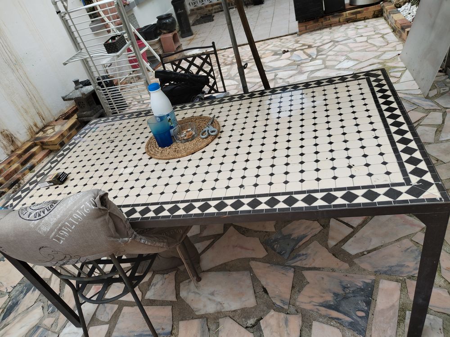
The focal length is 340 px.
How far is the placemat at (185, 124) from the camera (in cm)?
150.1
